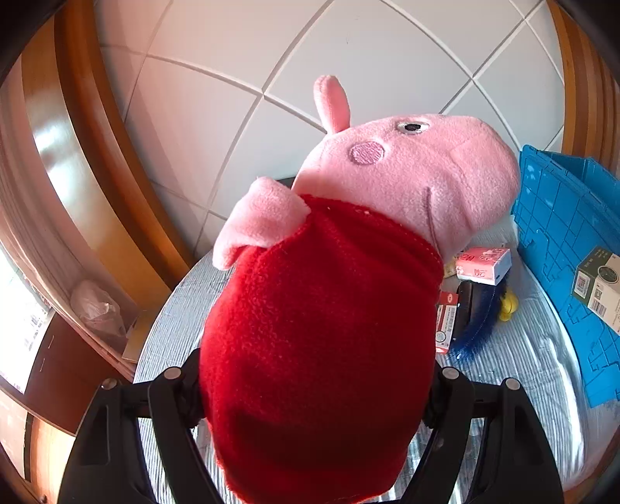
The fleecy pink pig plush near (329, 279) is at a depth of 7 cm.
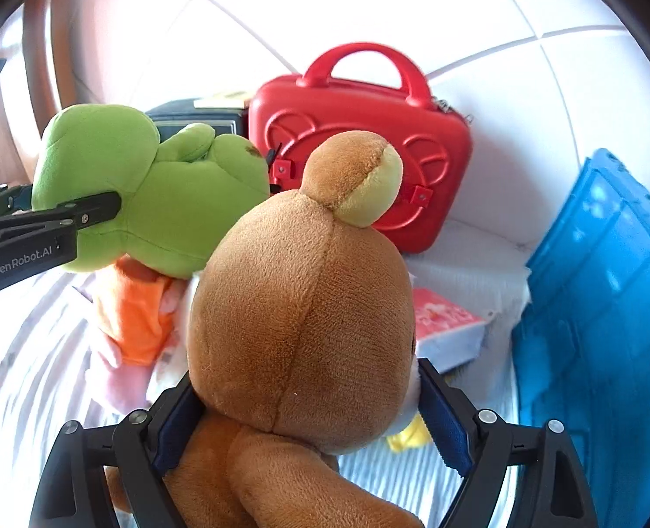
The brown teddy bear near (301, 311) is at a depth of 7 cm.
